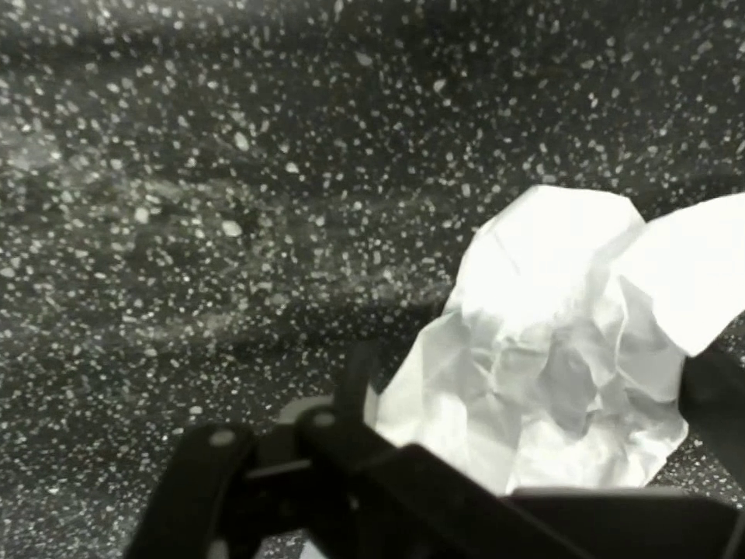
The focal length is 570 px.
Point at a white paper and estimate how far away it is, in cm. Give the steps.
Position in the image: (598, 293)
Edges: (500, 214), (683, 356)
Apparent size = sqrt((683 - 500)^2 + (356 - 214)^2) = 232 px
Actual size ≈ 6.3 cm
Distance from the camera = focal length * actual size / apparent size = 570 * 6.3 / 232 = 15.5 cm
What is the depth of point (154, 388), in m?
0.19
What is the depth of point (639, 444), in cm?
15.9
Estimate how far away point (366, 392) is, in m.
0.13
